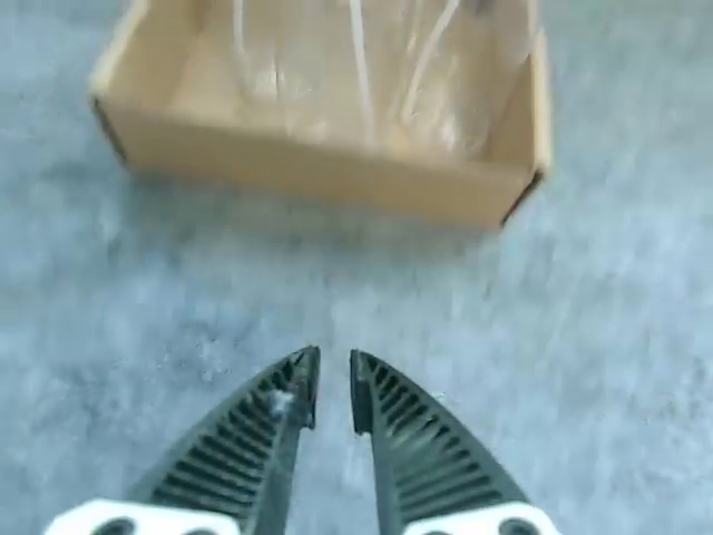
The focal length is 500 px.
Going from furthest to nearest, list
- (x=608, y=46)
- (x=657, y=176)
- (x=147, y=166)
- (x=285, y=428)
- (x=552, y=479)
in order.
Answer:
(x=608, y=46) → (x=657, y=176) → (x=147, y=166) → (x=552, y=479) → (x=285, y=428)

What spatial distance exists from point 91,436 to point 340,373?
7.6 centimetres

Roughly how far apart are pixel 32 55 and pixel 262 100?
101 millimetres

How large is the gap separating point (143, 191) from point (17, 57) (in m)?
0.09

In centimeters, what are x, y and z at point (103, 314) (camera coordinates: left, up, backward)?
(8.8, -1.6, -16.7)

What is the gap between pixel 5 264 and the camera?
171 mm

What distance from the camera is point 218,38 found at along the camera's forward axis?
0.23 metres

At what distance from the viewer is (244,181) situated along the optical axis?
187 mm

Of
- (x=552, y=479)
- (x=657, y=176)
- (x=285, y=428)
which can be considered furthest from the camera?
(x=657, y=176)

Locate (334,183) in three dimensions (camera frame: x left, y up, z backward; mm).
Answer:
(12, 31, -182)

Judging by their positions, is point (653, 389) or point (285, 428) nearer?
point (285, 428)

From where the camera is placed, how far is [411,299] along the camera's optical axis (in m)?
0.18

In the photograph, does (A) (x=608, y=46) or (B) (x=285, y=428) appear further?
(A) (x=608, y=46)

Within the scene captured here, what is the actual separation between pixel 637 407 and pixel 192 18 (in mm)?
238

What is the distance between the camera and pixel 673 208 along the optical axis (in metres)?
0.22

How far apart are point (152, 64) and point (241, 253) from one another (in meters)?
0.08

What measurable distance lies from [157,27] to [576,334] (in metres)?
0.19

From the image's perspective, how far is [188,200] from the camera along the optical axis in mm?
191

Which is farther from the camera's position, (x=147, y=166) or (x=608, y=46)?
(x=608, y=46)

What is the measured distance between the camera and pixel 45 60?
214mm

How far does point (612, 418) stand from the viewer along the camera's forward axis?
0.17m

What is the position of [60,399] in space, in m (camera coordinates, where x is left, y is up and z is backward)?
(0.094, -0.040, -0.154)

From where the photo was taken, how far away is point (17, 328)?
162 mm
